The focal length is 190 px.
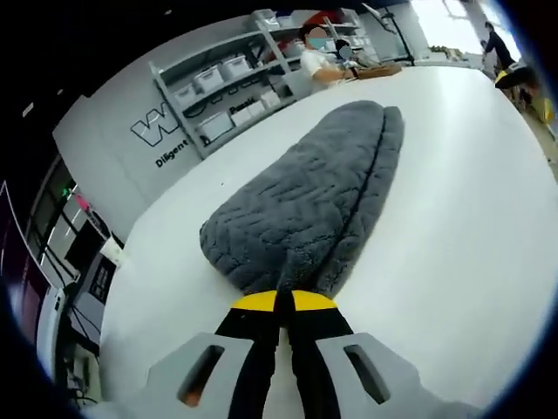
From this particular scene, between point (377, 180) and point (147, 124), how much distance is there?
2.72 m

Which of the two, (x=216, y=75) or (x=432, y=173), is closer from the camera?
(x=432, y=173)

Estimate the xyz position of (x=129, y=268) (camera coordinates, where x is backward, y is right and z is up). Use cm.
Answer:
(-35.8, -42.1, -16.3)

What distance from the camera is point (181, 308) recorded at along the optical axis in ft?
0.57

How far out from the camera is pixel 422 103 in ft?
0.97

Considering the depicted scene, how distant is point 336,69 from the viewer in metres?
1.11

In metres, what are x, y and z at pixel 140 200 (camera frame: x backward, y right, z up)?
(-1.953, -1.909, 0.118)

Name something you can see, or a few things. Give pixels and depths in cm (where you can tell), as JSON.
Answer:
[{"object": "white table", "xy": [453, 227]}, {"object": "grey folded towel", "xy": [305, 209], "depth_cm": 14.7}, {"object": "brown tray", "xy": [379, 72], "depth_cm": 82.0}, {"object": "person", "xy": [318, 61], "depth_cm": 110.7}]

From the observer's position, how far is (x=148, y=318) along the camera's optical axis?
0.596ft

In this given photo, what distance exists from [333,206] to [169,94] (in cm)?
209.4

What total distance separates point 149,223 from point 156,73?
5.910ft

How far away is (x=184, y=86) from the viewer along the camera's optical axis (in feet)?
6.10

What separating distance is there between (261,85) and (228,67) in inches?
38.46

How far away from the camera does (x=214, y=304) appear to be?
6.35 inches

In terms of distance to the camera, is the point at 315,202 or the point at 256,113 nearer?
the point at 315,202

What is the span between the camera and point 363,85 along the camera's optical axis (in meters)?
0.72

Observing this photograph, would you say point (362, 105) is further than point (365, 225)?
Yes

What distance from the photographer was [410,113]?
277 millimetres
